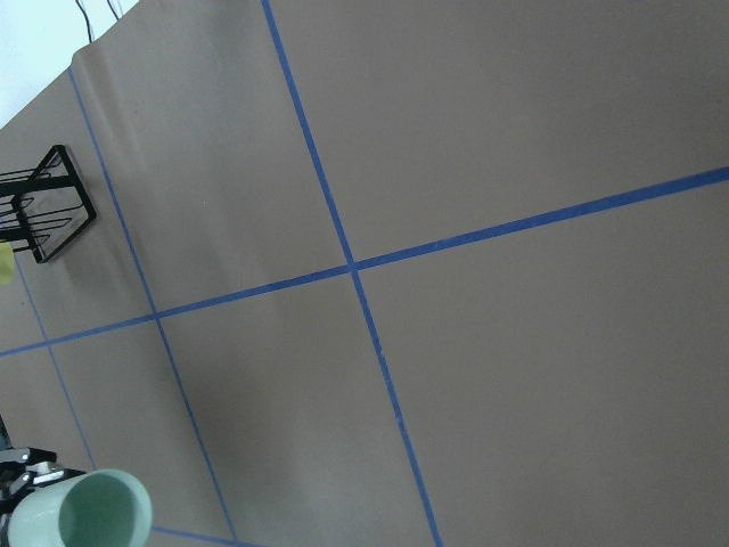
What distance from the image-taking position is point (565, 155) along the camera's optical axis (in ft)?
1.434

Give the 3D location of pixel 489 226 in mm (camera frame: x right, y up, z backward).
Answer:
(116, 42, -489)

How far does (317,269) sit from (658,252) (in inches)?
13.91

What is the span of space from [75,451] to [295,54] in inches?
38.66

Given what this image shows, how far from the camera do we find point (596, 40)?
40.4 centimetres

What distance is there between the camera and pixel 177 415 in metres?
0.859

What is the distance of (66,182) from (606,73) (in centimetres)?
79.8

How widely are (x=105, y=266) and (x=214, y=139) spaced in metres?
0.356

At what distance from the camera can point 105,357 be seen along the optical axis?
94.1 cm

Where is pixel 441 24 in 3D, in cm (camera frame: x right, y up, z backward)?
(6.8, 22.0, -46.7)

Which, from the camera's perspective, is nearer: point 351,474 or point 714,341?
point 714,341

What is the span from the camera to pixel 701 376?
42.1 centimetres

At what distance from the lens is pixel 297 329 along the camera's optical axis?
0.660 meters

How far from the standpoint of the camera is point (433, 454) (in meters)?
0.589

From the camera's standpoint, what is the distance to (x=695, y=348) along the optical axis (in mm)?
418

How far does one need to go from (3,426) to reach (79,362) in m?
0.503

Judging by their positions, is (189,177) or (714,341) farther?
(189,177)

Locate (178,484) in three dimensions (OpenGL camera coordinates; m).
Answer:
(-0.323, -0.370, -0.910)

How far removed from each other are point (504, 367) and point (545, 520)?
16.4 cm

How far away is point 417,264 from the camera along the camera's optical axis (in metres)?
0.541

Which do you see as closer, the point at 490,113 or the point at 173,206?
the point at 490,113

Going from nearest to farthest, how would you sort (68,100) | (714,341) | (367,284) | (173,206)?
(714,341) → (367,284) → (173,206) → (68,100)

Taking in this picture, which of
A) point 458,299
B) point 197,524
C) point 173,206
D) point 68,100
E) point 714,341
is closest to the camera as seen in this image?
point 714,341
